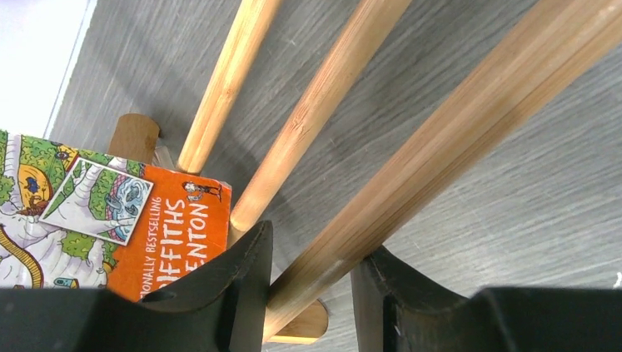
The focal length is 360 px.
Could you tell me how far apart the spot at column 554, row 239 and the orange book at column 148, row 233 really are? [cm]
18.8 centimetres.
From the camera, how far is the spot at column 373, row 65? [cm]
17.3 centimetres.
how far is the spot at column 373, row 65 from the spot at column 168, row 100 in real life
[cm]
16.0 centimetres.
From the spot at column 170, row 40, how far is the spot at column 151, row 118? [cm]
6.6 centimetres.
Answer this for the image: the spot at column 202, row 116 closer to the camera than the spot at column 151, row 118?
Yes.
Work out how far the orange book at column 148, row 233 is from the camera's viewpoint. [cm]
17.8 centimetres.
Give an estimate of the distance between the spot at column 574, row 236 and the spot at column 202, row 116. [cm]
18.0 centimetres.
